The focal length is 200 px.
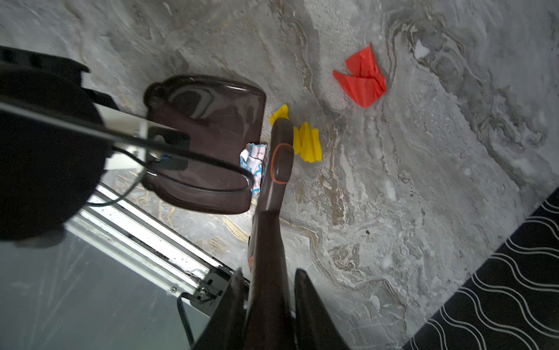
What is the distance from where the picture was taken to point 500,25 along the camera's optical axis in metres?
0.252

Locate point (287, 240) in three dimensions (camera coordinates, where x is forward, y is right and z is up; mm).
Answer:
(306, 29, -102)

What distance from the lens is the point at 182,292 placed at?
1.039 feet

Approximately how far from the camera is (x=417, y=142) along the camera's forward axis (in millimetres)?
279

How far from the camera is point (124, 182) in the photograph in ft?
0.945

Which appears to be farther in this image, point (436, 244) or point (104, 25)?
point (436, 244)

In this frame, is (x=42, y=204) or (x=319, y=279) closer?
(x=42, y=204)

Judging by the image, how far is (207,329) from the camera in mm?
53

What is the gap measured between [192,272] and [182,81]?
0.269m

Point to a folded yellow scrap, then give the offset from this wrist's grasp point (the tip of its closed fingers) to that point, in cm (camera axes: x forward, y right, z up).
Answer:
(309,142), offset (18.2, 5.7, 8.8)

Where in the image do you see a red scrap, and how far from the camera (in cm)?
(361, 79), 24.2 cm

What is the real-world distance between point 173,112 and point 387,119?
0.291 m

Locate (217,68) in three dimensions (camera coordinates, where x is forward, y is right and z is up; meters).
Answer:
(0.260, -0.068, 0.127)

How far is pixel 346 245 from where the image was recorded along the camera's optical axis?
0.307 metres

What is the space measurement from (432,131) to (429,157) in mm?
35

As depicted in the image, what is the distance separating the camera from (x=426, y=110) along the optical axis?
27.0 centimetres

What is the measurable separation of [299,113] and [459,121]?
0.226 metres

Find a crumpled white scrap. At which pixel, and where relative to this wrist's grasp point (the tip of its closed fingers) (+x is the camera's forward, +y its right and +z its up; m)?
[252, 159], offset (0.183, -0.022, 0.065)

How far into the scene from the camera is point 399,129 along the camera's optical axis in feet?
0.903

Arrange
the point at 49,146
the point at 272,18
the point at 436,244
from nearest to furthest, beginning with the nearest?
the point at 49,146, the point at 272,18, the point at 436,244
